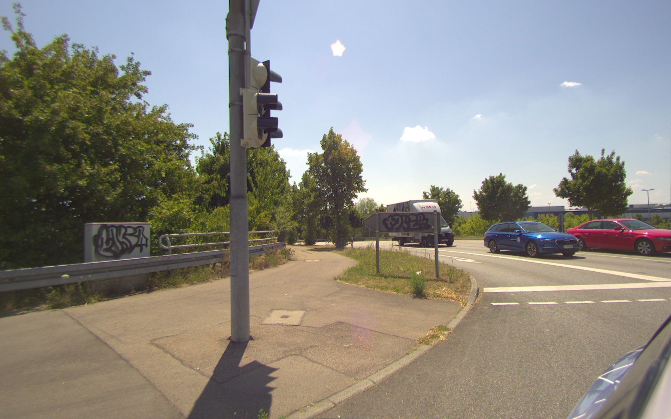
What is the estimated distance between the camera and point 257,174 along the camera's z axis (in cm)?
1711

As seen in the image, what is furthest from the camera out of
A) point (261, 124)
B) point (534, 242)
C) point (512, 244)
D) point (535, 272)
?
point (512, 244)

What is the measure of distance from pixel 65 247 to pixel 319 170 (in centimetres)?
1777

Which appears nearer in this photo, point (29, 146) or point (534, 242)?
point (29, 146)

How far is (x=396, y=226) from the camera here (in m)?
8.90

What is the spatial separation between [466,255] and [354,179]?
1102cm

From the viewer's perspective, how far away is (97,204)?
796 cm

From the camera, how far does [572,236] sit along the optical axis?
13.4m

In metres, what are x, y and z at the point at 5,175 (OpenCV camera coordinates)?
(-6.49, -0.58, 6.91)

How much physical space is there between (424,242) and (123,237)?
19971 millimetres

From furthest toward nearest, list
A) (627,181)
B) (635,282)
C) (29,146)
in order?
1. (627,181)
2. (635,282)
3. (29,146)

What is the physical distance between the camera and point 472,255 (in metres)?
15.0

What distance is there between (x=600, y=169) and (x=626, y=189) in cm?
1072

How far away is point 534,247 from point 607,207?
3581 cm

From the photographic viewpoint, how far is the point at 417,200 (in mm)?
25454

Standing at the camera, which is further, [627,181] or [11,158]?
[627,181]

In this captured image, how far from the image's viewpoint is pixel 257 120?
13.6 ft

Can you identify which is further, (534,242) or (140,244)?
(534,242)

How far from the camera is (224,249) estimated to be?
900 centimetres

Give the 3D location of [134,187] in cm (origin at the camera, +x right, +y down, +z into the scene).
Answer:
(-495, -44, 873)

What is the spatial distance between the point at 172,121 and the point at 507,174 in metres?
48.5

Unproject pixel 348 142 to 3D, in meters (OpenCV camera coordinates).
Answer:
(1.27, -4.43, 25.31)

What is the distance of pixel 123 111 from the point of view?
8564 mm
